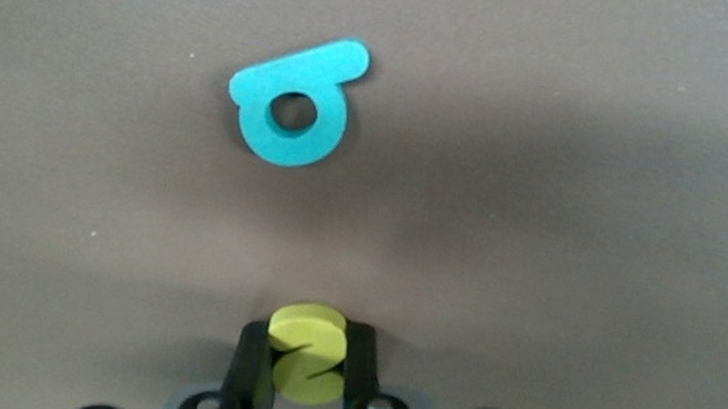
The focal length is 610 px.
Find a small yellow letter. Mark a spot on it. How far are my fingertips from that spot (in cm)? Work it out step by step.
Where the fingertips would meet: at (312, 364), depth ≈ 16.4 cm
Small yellow letter: at (306, 355), depth ≈ 15.1 cm
Ahead = object depth - fingertip depth = 15.1 - 16.4 = -1.3 cm
Right of the fingertips ≈ -0.1 cm
Down from the fingertips ≈ -0.7 cm
Total distance = √(ahead² + right² + down²) = √((-1.3)² + (-0.1)² + (-0.7)²) = 1.5 cm
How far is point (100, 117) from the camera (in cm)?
14.5
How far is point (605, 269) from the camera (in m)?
0.151
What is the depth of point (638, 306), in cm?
15.3
